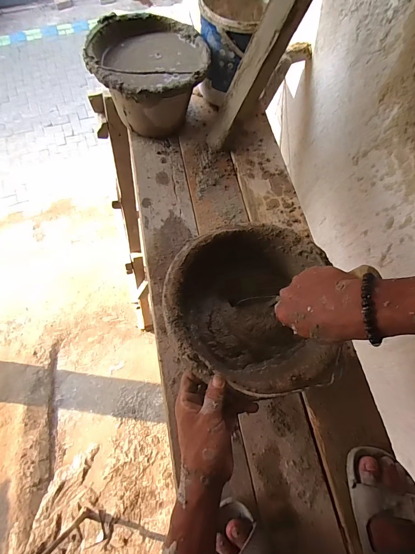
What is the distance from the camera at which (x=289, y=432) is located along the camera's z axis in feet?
1.655

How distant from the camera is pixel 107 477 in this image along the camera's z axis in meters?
2.196

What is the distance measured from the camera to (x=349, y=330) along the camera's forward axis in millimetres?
281

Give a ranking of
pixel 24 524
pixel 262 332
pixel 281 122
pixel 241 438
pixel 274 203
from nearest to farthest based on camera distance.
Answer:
pixel 262 332 < pixel 241 438 < pixel 274 203 < pixel 281 122 < pixel 24 524

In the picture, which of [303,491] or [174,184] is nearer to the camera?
[303,491]

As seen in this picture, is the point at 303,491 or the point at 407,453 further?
the point at 407,453

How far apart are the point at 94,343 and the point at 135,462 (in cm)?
97.4

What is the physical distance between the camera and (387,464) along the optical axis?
1.523 feet

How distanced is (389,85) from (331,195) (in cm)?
36.9

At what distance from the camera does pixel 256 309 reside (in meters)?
0.457

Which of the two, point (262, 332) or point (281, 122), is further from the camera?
point (281, 122)

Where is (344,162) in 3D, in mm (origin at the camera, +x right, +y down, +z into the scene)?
(429, -358, 944)

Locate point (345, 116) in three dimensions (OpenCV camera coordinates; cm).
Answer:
(40.9, -47.4, 89.1)

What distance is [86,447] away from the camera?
2273 millimetres

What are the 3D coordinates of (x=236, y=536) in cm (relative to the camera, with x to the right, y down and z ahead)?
(4.0, 36.5, 42.3)

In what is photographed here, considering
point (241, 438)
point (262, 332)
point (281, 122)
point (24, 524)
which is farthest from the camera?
point (24, 524)

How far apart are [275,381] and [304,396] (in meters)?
0.186

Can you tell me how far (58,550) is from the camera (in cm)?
195.1

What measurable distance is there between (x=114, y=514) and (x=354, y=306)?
8.449 ft

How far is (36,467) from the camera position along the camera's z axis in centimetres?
215.0

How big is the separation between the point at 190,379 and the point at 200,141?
0.583 meters

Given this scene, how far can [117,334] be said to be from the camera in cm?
258.7
